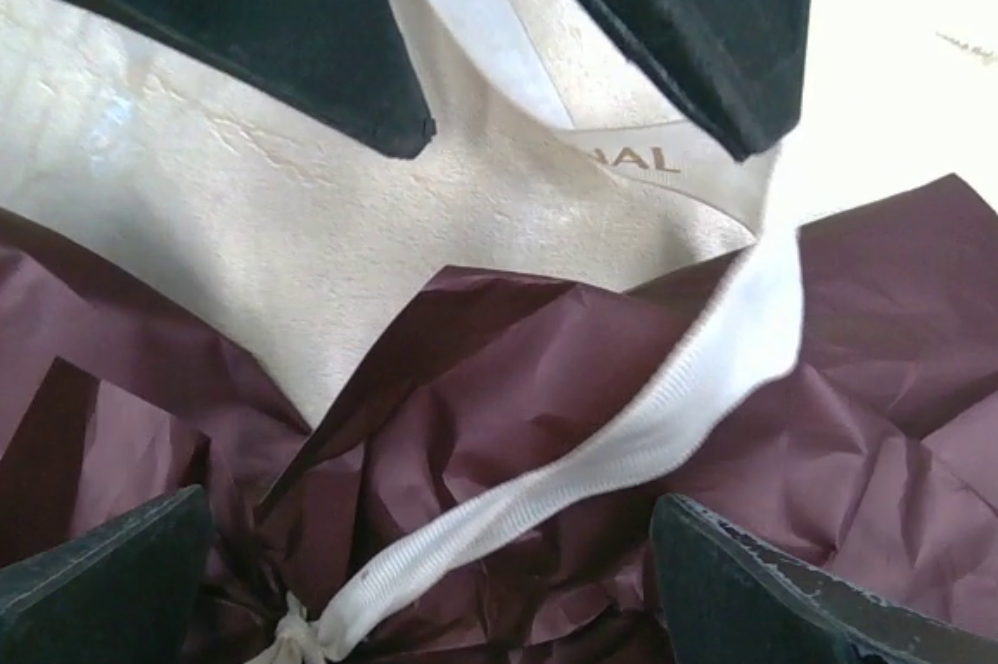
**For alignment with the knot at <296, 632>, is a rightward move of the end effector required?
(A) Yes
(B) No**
B

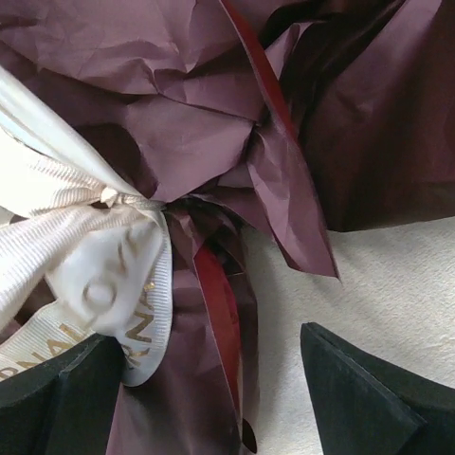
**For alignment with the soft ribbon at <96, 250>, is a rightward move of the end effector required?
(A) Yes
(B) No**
B

